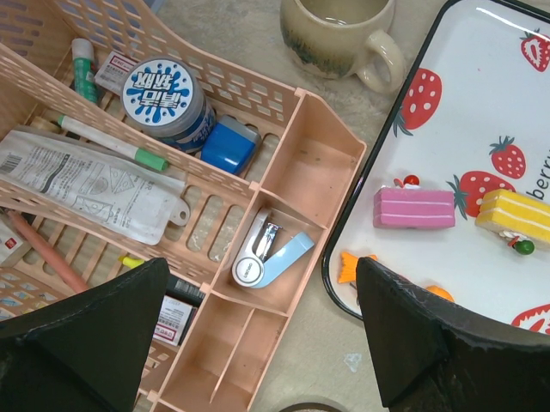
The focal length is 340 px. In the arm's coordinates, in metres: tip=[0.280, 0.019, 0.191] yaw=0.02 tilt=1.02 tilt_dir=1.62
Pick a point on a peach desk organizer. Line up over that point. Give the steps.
Peach desk organizer: pixel (215, 355)
Where the gripper would land: (274, 268)
Gap right in the image ≈ -0.056 m
Gap up in the image ≈ -0.077 m
Image right, in the arm's axes = (cos(yaw), sin(yaw)) = (cos(0.02), sin(0.02)) = (1.000, 0.020)
Image up, in the arm's axes = (-sin(yaw), cos(yaw)) = (-0.020, 1.000)
Move = gap right × image right + gap up × image up = -0.056 × (1.000, 0.020) + (-0.077) × (-0.020, 1.000) = (-0.054, -0.078) m
New position = tip + move = (0.280, 0.019) + (-0.054, -0.078) = (0.226, -0.059) m
Distance to move = √((-0.054)² + (-0.078)²) = 0.095 m
Lined up already (within 0.02 m)? 0.095 ≥ 0.02, so no
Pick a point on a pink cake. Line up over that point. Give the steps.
Pink cake: pixel (400, 208)
Where the gripper would land: (274, 268)
Gap right in the image ≈ 0.110 m
Gap up in the image ≈ 0.053 m
Image right, in the arm's axes = (cos(yaw), sin(yaw)) = (cos(0.02), sin(0.02)) = (1.000, 0.020)
Image up, in the arm's axes = (-sin(yaw), cos(yaw)) = (-0.020, 1.000)
Move = gap right × image right + gap up × image up = 0.110 × (1.000, 0.020) + 0.053 × (-0.020, 1.000) = (0.109, 0.055) m
New position = tip + move = (0.280, 0.019) + (0.109, 0.055) = (0.389, 0.074) m
Distance to move = √(0.109² + 0.055²) = 0.122 m
Lined up already (within 0.02 m)? 0.122 ≥ 0.02, so no
